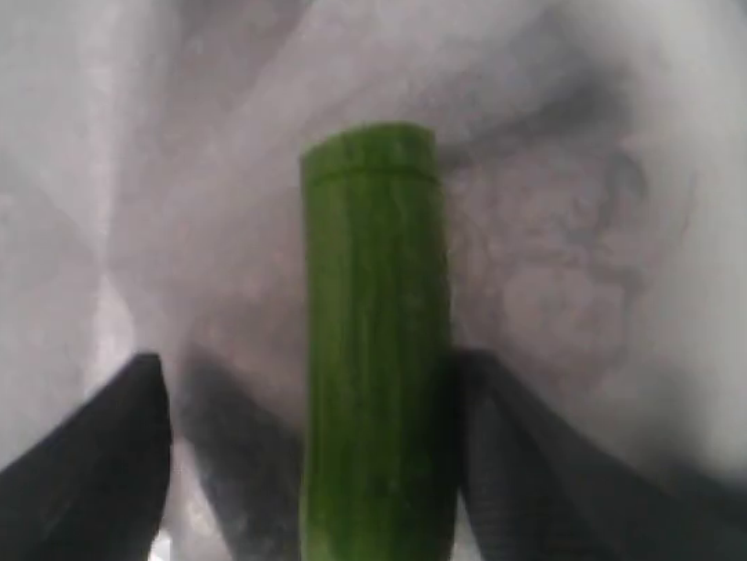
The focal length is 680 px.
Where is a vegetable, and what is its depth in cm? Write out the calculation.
Location: (374, 364)
Endpoints: (309, 353), (448, 353)
Size in the image = 448 - 309 = 139 px
True size ≈ 2.3 cm
Depth = focal length * true size / size in the image = 680 * 2.3 / 139 = 11.3 cm
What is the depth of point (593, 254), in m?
0.12
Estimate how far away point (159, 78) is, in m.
0.14
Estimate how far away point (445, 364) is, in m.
0.11
